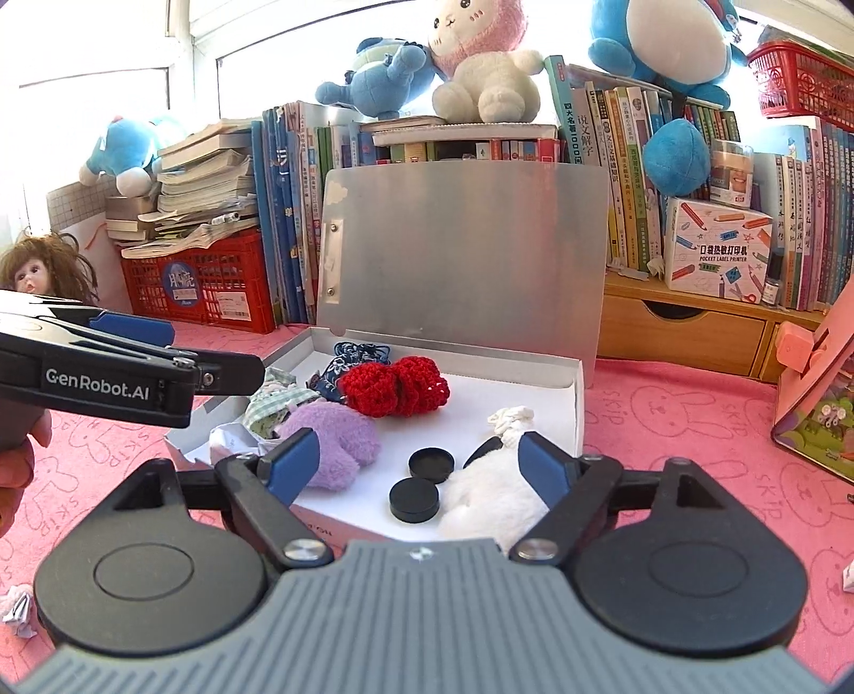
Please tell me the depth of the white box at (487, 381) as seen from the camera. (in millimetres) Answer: 387 mm
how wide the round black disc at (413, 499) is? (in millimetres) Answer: 33 mm
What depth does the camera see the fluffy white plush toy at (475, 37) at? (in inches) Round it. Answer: 15 in
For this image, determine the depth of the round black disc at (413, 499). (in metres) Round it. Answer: 0.25 m
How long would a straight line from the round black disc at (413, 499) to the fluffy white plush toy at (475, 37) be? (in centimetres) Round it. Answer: 50 cm
